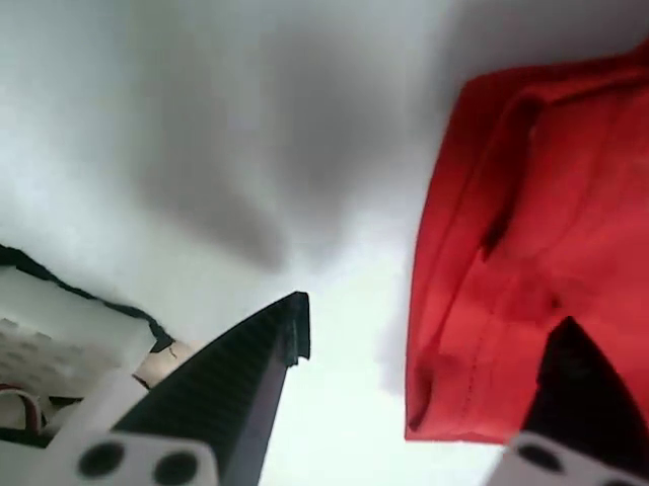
In the real scene, the spot at <101, 217> and the red shirt located at <548, 203> are separated by 5 inches, point to point.
In this image, the depth of the spot at <134, 460> is roughly 3 inches.
Of the spot at <101, 217> and the red shirt located at <548, 203>, the one sitting further away is the spot at <101, 217>.
The spot at <435, 60> sits 4 inches from the camera.
A string stretched from the spot at <220, 388> to the spot at <134, 460> would measure 1 inch.
From the lens, the spot at <363, 46> is about 4 inches away.
The spot at <220, 388> has a depth from the camera of 4 inches.
